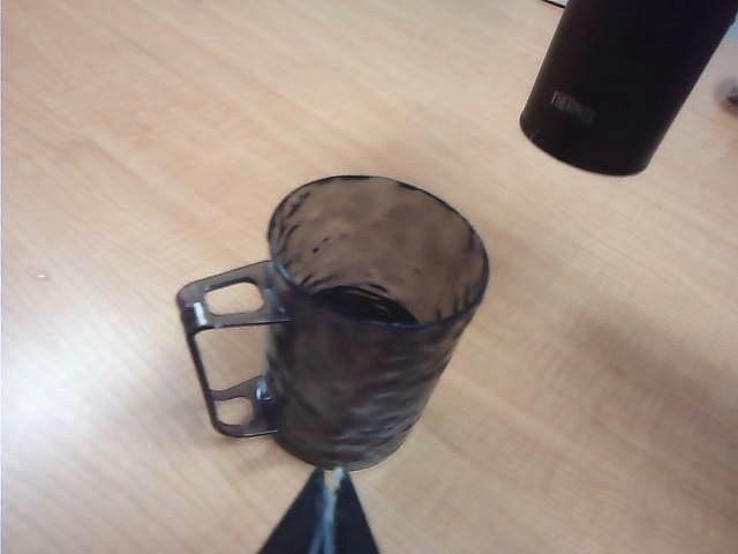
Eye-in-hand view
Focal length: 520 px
**lateral/vertical alignment correction for the black thermos cup near (624, 81)
No need to be exact.**
right: 10 cm / up: 5 cm

**How much more forward travel do the fingers need to be level with the black thermos cup near (624, 81)? No need to be exact.**
~15 cm

